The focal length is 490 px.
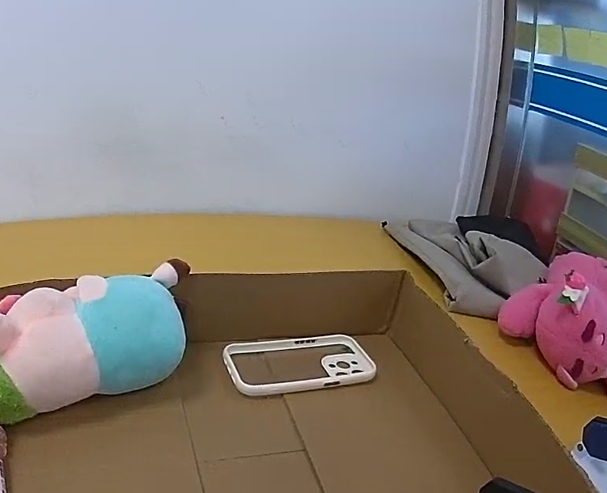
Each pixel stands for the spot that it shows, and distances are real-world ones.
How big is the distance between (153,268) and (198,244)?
0.120 meters

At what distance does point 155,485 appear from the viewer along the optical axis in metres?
0.303

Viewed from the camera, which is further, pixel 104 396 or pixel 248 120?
pixel 248 120

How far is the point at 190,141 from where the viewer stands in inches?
34.67

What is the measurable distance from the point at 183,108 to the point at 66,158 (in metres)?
0.234

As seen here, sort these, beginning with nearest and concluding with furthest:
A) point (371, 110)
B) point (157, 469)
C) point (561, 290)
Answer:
point (157, 469), point (561, 290), point (371, 110)

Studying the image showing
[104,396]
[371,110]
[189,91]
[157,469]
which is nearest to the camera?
[157,469]

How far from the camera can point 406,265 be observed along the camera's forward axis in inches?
32.95

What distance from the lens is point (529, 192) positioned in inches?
42.38

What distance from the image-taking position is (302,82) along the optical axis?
0.912m

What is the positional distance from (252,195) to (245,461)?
0.672 meters

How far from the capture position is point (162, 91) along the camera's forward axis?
83.1 cm

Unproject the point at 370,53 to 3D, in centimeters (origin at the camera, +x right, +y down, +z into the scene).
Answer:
(15.3, -39.5, 93.4)

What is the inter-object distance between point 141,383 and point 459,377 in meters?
0.299

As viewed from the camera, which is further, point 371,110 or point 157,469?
point 371,110

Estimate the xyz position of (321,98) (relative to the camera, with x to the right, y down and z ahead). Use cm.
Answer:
(4.8, -29.3, 93.5)

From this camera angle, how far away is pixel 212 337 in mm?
491

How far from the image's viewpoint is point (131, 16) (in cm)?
76.5

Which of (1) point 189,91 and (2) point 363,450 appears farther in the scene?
(1) point 189,91

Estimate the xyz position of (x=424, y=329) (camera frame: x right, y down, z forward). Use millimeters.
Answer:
(132, 82, 510)

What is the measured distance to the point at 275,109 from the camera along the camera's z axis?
0.913m

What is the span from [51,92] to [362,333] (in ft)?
2.168

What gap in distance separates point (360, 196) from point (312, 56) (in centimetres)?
30.9
